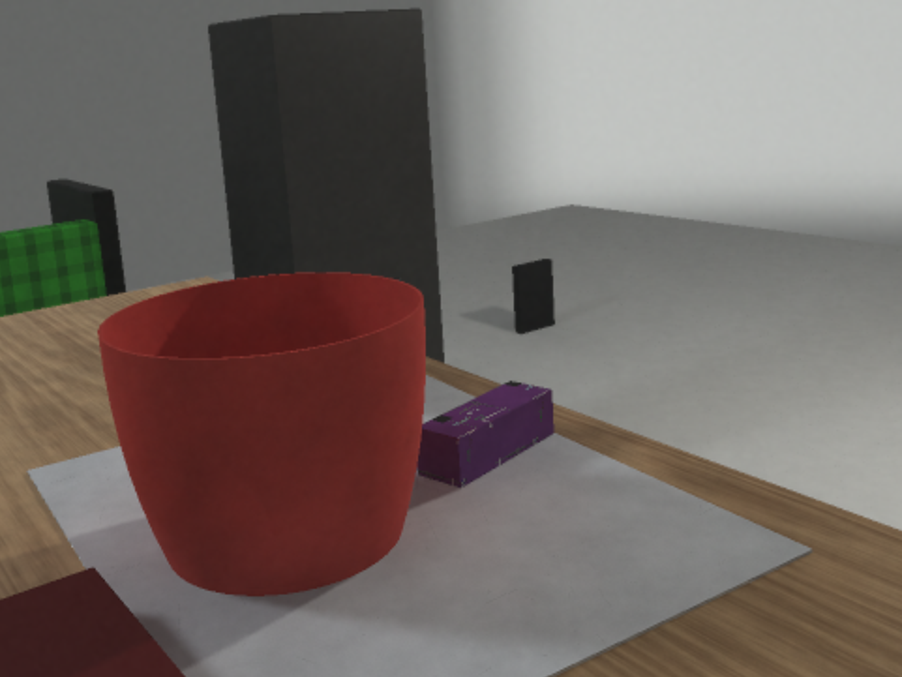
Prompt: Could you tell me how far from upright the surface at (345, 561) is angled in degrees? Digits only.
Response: 18

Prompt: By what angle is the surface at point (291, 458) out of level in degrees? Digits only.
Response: 84

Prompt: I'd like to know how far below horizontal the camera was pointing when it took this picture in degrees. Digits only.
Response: 17

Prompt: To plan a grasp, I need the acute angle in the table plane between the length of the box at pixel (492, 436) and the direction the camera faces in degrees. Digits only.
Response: 40

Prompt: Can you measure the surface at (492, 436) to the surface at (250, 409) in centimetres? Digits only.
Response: 23.4

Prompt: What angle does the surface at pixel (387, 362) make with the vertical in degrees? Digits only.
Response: 2

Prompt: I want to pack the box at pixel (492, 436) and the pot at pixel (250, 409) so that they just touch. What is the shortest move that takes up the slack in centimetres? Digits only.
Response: 2.6

